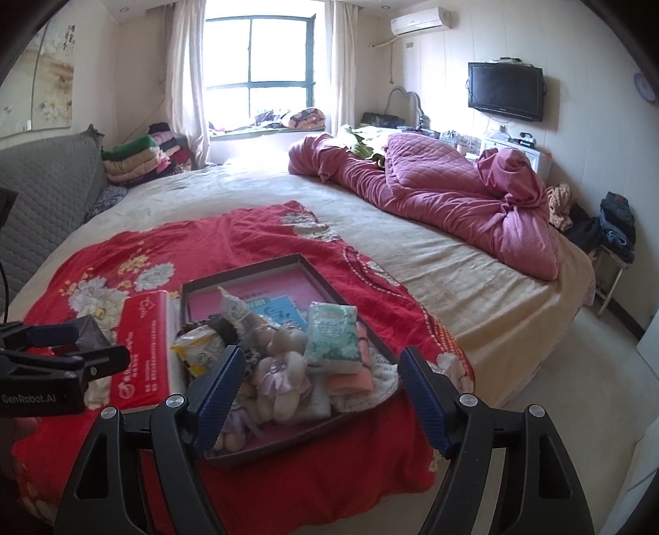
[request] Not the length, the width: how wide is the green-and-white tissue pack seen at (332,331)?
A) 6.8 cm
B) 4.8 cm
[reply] B
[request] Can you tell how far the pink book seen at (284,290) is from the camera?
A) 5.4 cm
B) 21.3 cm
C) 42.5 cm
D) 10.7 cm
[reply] C
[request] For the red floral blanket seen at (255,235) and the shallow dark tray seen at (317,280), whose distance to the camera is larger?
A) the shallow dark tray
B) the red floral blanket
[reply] B
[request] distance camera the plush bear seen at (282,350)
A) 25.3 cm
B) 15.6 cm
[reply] A
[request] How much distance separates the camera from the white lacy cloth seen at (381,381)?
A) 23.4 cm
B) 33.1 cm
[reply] A
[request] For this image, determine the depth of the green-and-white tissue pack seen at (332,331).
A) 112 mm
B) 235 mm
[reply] B
